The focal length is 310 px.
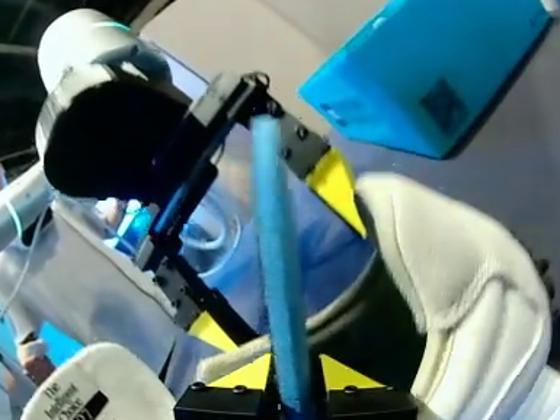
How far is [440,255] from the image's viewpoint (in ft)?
0.21

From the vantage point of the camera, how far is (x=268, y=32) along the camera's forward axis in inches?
65.04

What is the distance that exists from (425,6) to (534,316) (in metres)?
0.29

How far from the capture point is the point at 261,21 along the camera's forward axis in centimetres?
164.1

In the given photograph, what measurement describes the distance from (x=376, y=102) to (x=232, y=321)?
25.4 centimetres

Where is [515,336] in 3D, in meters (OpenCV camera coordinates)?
(0.067, 0.034, 0.062)

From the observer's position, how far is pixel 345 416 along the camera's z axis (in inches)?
2.48

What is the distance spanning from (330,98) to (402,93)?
0.18 meters

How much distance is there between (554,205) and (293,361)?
0.596ft

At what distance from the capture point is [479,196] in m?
0.20

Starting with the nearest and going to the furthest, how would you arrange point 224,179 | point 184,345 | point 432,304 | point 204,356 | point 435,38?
point 432,304 < point 435,38 < point 204,356 < point 184,345 < point 224,179

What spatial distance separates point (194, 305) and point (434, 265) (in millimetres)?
130

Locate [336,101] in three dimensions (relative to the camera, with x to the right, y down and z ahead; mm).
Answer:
(77, -155, 408)

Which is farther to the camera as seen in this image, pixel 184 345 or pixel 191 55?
pixel 191 55

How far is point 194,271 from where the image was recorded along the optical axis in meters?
0.17

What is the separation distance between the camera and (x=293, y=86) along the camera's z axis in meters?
1.69

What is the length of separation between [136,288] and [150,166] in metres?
0.70

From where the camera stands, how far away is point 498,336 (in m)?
0.06

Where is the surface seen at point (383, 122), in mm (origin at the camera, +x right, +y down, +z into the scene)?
(118, -104, 333)

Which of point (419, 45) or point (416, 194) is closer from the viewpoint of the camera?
point (416, 194)

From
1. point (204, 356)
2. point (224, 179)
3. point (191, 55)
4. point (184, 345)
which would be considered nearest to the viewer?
point (204, 356)

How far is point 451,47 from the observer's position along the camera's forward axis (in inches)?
9.34
